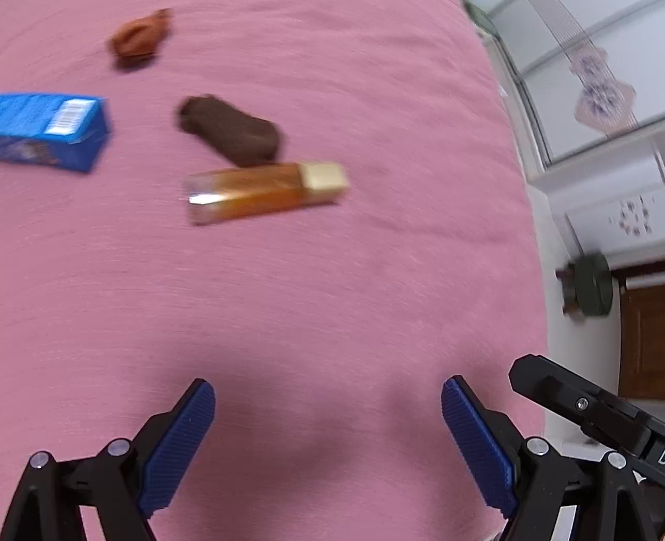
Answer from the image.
> Which of these two is further from the camera: the spot at 310,173, the spot at 120,346?
the spot at 310,173
> The spot at 139,395 — depth? A rough figure will do.
7 in
> How far off is the spot at 352,206 from whoever took this picture? A rough figure will do.
11 in
> Looking at this photo, is the spot at 419,350 farther from the camera than the spot at 509,281? Yes or no?
no
> Measure the straight-line distance from the spot at 509,281 to the spot at 144,73. A rough figure will do.
18 in
> In this image, is the spot at 144,73 over 6 in away from the camera? Yes or no?
yes
> Calculate the distance from the spot at 310,173 to the spot at 139,395. A rough figure will do.
8 in
